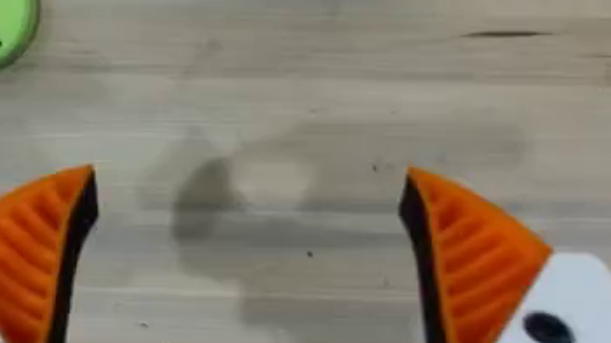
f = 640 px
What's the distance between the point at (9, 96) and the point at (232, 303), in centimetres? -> about 20.1 centimetres
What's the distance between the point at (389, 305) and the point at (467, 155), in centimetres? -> about 11.0 centimetres
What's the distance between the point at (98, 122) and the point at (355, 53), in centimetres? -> about 17.6 centimetres
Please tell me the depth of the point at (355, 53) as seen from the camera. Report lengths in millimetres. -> about 422 millimetres
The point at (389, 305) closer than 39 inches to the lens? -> yes
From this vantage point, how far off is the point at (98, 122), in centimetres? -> about 40.6 centimetres
